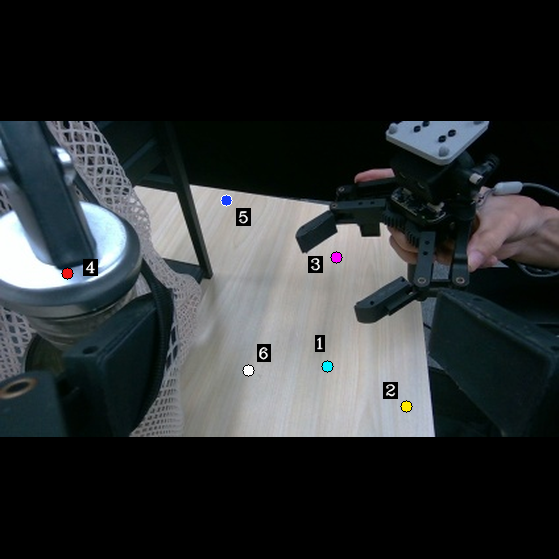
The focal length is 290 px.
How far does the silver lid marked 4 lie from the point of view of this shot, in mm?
76 millimeters.
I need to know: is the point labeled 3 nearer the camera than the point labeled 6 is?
No.
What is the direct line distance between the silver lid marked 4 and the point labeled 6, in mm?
254 millimeters.
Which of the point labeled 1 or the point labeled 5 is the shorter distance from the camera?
The point labeled 1.
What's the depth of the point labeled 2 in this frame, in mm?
289 millimeters.
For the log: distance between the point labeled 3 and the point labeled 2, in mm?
208 millimeters.
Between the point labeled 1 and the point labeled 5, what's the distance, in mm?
323 millimeters.
